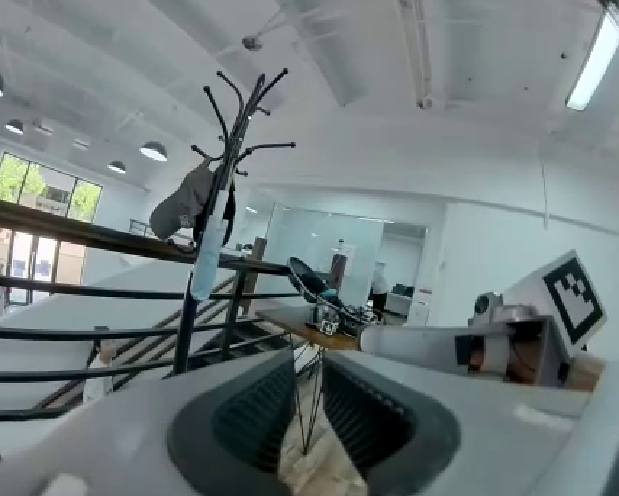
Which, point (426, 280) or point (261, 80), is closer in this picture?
point (261, 80)

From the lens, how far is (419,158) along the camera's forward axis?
233.9cm

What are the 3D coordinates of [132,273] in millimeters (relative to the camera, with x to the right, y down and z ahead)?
(-1854, 276, 1910)

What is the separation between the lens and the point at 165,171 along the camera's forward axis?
195.48 inches

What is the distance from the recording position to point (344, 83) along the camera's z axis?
100.21 inches

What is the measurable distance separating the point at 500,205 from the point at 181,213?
8.991 ft

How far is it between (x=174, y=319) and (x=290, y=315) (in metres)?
1.78

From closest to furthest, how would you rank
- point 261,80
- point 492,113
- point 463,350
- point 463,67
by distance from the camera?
point 463,350 → point 261,80 → point 463,67 → point 492,113

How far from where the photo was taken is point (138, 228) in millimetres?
5519

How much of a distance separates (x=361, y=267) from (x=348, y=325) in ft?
10.16

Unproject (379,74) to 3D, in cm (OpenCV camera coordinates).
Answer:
(87.7, -215.9, 222.0)

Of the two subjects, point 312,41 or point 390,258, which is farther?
point 390,258

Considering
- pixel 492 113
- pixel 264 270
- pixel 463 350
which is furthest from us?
pixel 492 113

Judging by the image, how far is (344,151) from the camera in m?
2.80

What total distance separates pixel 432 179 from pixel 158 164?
6299 mm

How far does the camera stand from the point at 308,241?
4.83 meters

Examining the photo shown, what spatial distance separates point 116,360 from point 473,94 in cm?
493.6

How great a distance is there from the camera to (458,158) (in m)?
2.13

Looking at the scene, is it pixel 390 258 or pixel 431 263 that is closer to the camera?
pixel 431 263

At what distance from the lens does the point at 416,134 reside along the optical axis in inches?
94.81

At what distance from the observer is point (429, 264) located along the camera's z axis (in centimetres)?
353.0

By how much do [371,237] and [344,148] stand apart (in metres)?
2.03

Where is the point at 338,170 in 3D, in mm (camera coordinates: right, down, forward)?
(386, -1028, 2775)
